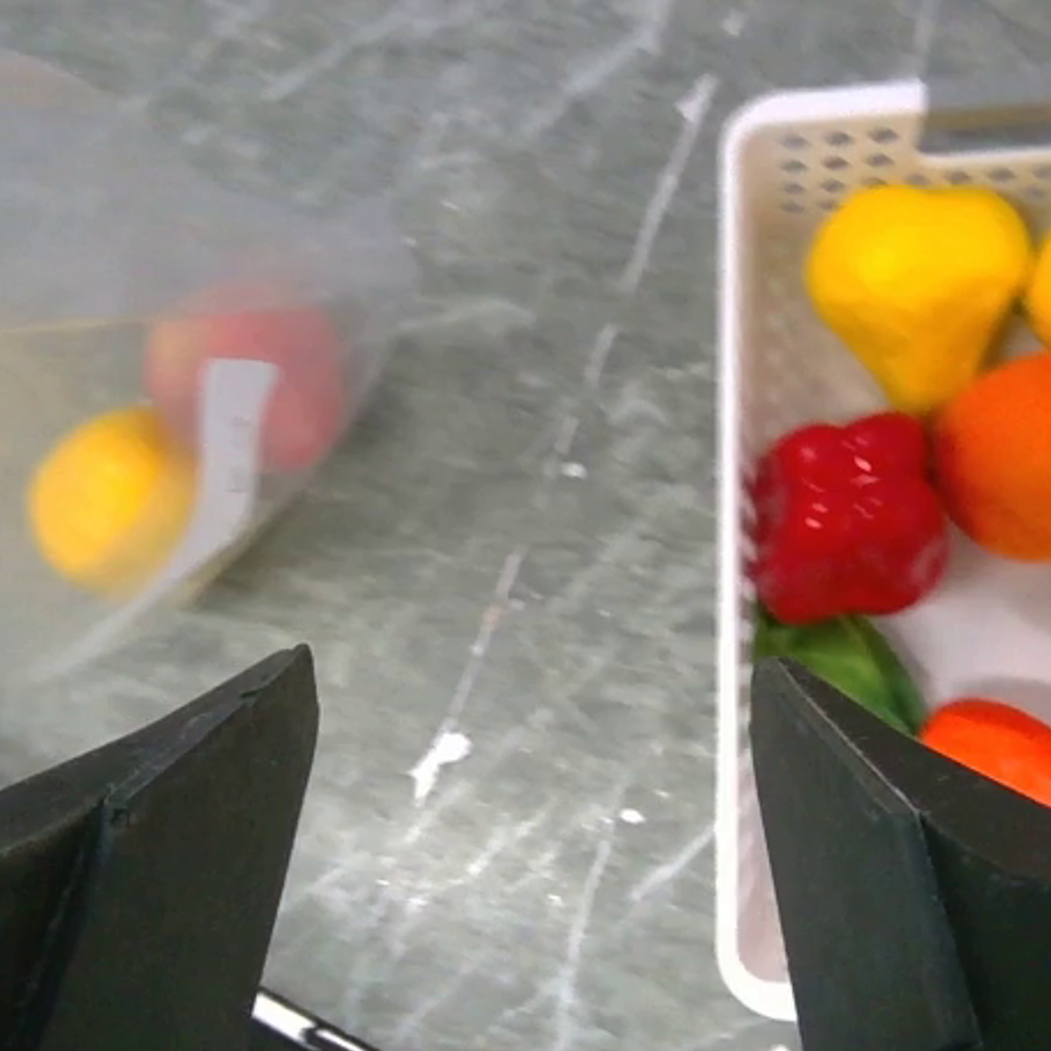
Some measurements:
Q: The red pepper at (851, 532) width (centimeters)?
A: My estimate is 6.1 cm.
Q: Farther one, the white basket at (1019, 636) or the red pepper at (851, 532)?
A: The white basket is further.
